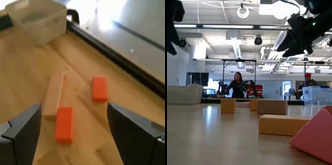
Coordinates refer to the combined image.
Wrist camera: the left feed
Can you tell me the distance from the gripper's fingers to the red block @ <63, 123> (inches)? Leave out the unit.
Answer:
6.6
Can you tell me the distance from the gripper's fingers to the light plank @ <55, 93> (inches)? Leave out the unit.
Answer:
8.8
